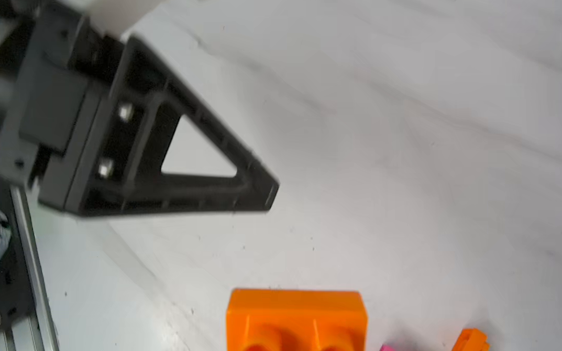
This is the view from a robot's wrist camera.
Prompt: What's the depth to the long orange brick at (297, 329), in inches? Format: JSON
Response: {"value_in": 2.9}

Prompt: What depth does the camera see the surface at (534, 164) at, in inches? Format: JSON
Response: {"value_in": 13.3}

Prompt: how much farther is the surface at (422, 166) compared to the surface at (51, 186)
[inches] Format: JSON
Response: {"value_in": 8.6}

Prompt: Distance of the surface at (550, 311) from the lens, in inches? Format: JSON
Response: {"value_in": 11.2}

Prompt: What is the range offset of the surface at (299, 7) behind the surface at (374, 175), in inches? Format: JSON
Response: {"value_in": 4.3}

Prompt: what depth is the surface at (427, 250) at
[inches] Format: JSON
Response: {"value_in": 12.7}

